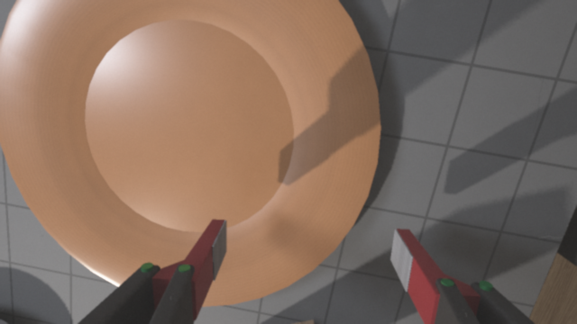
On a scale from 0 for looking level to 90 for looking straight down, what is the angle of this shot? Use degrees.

75 deg

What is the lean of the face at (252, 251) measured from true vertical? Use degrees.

79 deg

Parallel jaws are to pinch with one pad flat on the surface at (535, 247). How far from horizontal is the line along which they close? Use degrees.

90 deg

